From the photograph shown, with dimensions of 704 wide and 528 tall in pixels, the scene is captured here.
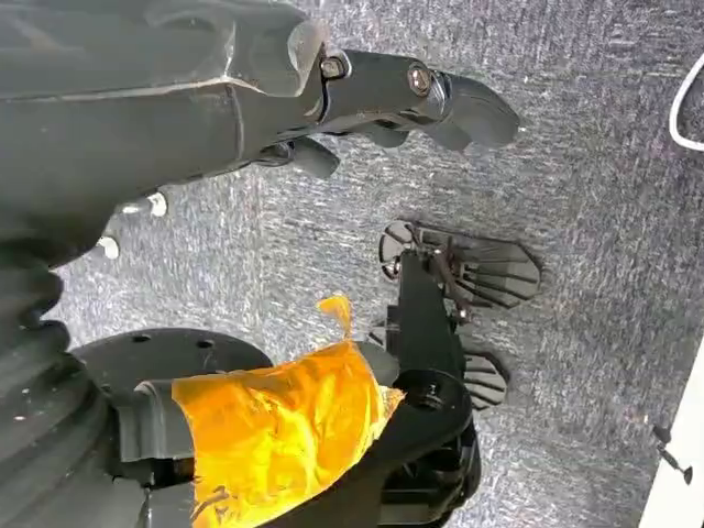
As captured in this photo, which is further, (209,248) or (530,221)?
(209,248)

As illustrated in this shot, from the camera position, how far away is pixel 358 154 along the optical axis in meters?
0.74

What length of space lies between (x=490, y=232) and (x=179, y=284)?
670mm

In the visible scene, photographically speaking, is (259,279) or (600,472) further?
(259,279)

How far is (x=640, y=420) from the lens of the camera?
62.3 centimetres

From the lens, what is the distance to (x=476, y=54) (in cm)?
60.3

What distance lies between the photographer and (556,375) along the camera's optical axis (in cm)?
66.8

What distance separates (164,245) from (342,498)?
0.88m

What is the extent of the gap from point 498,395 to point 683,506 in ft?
0.89

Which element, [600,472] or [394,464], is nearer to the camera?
[394,464]

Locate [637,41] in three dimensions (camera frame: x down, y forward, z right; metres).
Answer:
(-0.256, 0.506, 0.327)

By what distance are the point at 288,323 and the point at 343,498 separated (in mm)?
675

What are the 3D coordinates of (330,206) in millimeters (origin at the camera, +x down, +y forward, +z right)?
(-95, 788, -33)

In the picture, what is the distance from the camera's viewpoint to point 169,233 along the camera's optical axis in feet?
3.27

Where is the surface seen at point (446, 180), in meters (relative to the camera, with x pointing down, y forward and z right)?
(-0.120, 0.673, 0.137)

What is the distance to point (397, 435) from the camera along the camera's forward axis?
0.27m

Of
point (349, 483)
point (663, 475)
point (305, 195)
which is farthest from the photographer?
point (305, 195)

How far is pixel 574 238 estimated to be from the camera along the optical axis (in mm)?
601

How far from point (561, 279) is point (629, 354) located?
5.41 inches

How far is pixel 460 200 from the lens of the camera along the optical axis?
2.198 feet

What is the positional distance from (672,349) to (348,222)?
0.51m

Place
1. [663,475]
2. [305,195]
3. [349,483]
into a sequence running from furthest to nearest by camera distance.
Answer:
1. [305,195]
2. [663,475]
3. [349,483]

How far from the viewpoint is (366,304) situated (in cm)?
80.3
